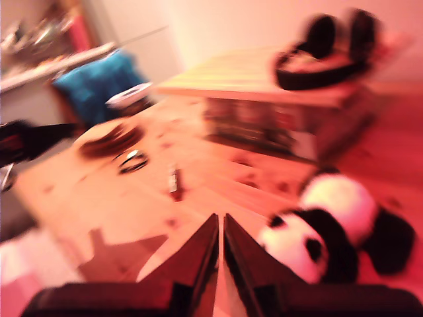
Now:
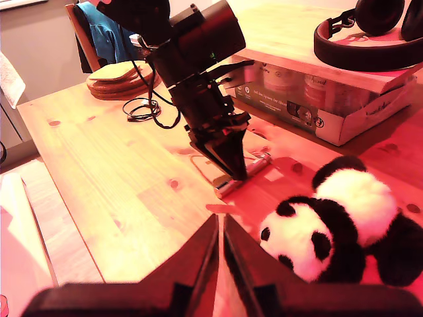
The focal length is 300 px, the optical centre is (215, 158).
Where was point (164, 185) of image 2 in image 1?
[163, 226]
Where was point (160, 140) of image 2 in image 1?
[152, 186]
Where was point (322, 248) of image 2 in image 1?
[317, 253]
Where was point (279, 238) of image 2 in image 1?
[276, 249]
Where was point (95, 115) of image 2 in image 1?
[87, 174]
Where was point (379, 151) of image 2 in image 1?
[353, 159]
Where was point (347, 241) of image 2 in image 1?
[336, 241]
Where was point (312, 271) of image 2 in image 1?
[310, 274]
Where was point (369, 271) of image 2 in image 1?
[364, 266]
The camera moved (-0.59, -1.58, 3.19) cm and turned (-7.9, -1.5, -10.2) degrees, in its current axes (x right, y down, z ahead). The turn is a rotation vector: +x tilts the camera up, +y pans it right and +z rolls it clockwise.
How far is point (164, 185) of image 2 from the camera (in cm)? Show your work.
In image 1: (163, 226)
Lens distortion: small
Without the rotation = (163, 226) rotated by (7.9, 1.5, 10.2) degrees = (165, 174)
Disparity in y = 174 - 185 = -11 px
Pixels from centre = 174 - 158 = 16 px
Depth = (focal length * move down - pixels from centre * move ahead) / disparity = (300 * (-1.58) - 16 * 3.19) / (-11) = (-474 - 51.04) / (-11) = -525.04 / (-11) = 47.7 cm
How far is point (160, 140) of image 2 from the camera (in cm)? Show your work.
In image 1: (152, 186)
Lens distortion: small
Without the rotation = (152, 186) rotated by (7.9, 1.5, 10.2) degrees = (160, 134)
Disparity in y = 134 - 140 = -6 px, too small to triangulate
Estimated depth: about 58.2 cm
